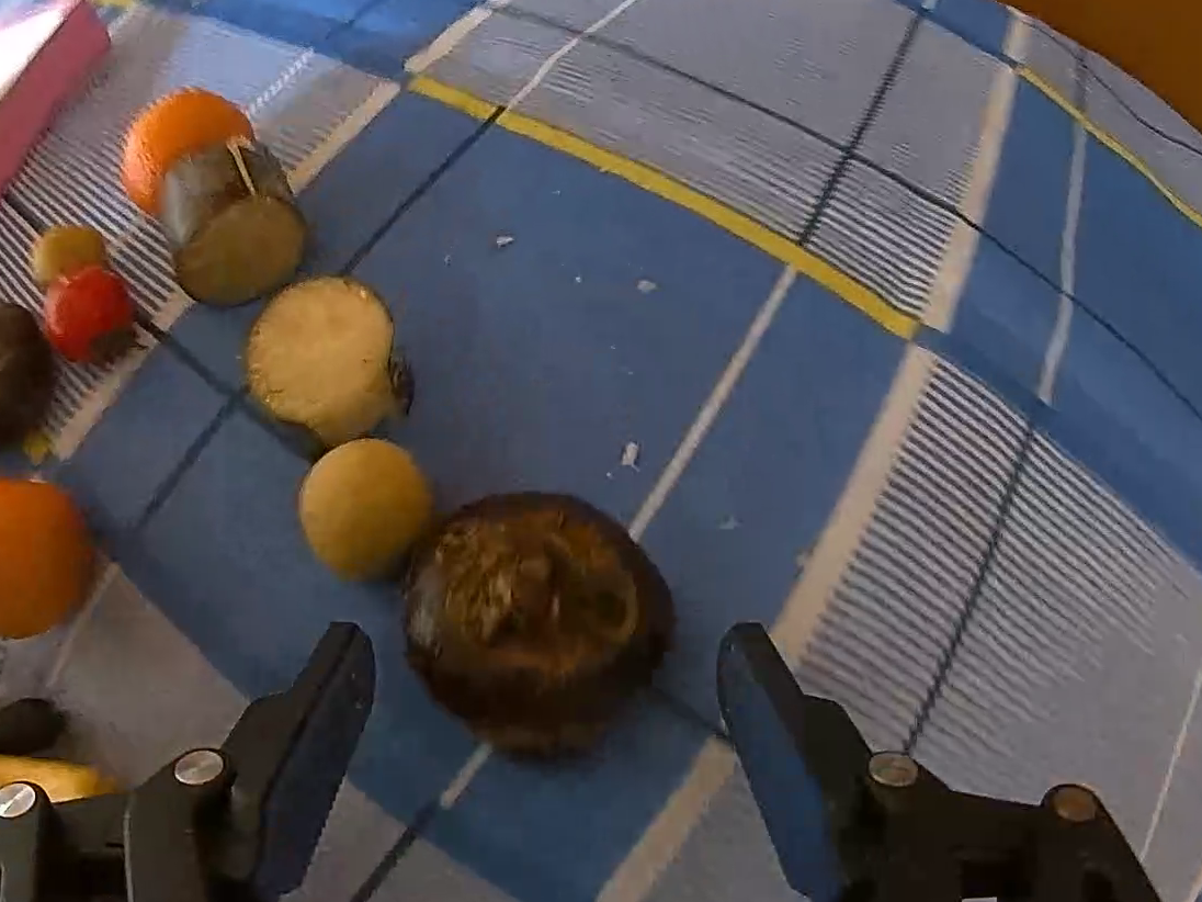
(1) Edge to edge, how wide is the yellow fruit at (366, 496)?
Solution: 2.4 centimeters
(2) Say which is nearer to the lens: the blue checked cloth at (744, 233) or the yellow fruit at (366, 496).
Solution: the yellow fruit
